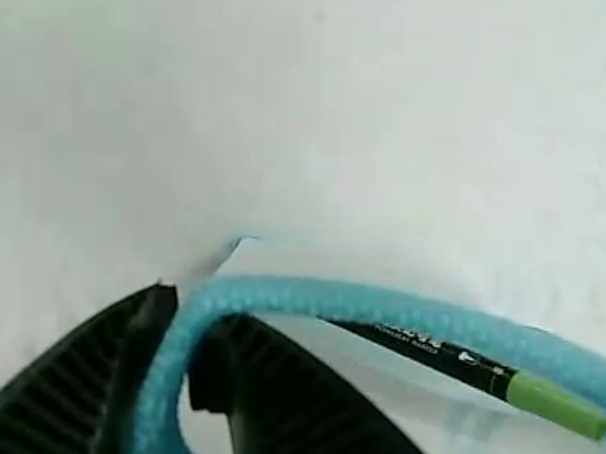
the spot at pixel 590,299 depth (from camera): 30.4 cm
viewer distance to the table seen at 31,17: 25.7 cm
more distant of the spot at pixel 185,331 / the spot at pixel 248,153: the spot at pixel 248,153
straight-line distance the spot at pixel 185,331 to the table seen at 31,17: 18.0 cm
